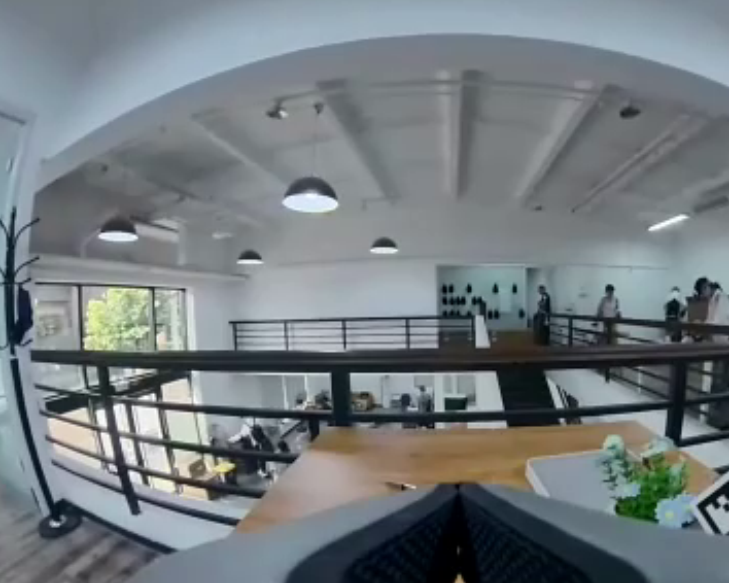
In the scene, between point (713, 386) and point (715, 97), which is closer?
point (715, 97)

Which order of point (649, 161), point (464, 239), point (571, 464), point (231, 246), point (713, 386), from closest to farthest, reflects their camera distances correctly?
point (571, 464) → point (713, 386) → point (649, 161) → point (464, 239) → point (231, 246)

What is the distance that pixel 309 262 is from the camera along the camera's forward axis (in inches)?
308.98

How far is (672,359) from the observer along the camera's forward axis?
765 millimetres

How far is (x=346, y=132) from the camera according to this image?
14.695ft

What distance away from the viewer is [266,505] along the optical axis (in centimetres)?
57.2

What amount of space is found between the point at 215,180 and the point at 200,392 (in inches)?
193.16

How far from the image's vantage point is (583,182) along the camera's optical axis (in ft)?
16.597

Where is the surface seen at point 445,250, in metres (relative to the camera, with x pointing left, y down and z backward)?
(-1.807, -0.971, -6.982)

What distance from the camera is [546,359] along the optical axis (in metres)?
0.925

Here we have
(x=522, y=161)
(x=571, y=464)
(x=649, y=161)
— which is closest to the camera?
(x=571, y=464)

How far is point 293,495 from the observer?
0.606m

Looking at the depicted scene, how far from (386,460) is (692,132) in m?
5.011

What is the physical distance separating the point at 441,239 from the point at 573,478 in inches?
269.46

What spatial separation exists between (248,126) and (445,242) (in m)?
4.538

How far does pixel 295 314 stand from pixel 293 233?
1950 mm

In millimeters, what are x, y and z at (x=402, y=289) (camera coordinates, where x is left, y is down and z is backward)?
(-864, -57, -7291)

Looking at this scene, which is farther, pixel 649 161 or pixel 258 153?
pixel 258 153

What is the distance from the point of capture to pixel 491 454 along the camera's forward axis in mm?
690

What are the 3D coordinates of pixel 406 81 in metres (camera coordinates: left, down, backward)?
(-0.324, -2.225, -3.050)

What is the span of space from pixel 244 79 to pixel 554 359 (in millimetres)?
1827

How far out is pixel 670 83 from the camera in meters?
0.869

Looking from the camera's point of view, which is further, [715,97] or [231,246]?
[231,246]
